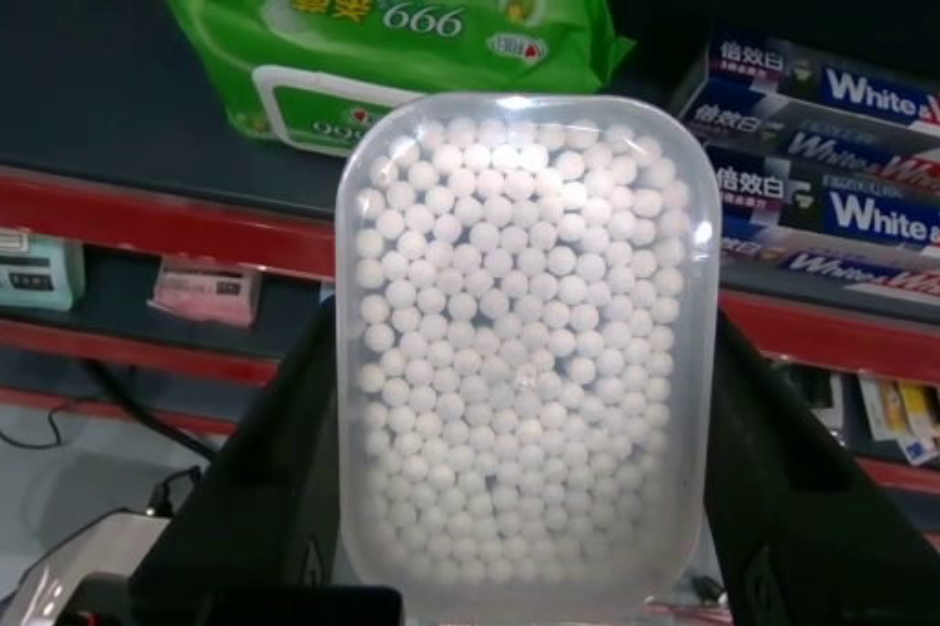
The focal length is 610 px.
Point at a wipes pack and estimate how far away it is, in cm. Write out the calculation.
Pixel: (395, 73)
Opposite edges: (208, 78), (608, 78)
Apparent size = 608 - 208 = 400 px
Physical size ~ 19.3 cm
Depth = focal length * physical size / apparent size = 610 * 19.3 / 400 = 29.4 cm
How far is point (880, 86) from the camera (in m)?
0.35
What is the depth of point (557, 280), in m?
0.10
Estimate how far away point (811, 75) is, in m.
0.34
